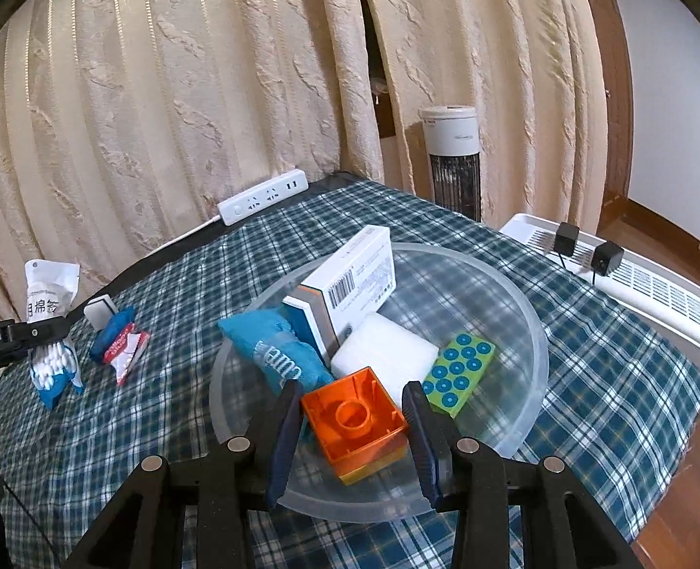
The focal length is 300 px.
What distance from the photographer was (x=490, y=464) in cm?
6.2

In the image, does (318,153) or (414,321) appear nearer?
(414,321)

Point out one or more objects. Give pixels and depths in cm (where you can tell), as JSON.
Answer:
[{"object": "white heater", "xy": [643, 291]}, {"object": "swab bag", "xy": [52, 360]}, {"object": "white sponge block", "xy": [385, 350], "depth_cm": 17.0}, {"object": "clear plastic bowl", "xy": [496, 296]}, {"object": "green studded brick", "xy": [458, 369], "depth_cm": 17.2}, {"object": "white box", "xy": [356, 282], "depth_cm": 21.4}]

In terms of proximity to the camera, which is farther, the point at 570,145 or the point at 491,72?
the point at 570,145

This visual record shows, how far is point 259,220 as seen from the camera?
1.668 ft

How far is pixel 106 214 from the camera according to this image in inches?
17.32

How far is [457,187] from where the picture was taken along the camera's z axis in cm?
61.2

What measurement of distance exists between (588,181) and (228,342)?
1.263 metres

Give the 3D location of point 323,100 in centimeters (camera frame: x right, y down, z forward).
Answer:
(-5.3, -37.5, 52.6)

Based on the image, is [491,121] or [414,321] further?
[491,121]

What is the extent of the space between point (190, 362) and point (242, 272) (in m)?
0.150

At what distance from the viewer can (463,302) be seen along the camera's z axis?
9.45 inches

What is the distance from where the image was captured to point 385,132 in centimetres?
60.2

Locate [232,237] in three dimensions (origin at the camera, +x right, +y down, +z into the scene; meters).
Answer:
(-0.198, -0.082, 0.478)

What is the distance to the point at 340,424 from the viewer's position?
10.4 centimetres

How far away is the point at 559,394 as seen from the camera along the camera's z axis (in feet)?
0.491

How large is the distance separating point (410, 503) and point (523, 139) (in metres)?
0.883

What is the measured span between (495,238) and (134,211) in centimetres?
61.8
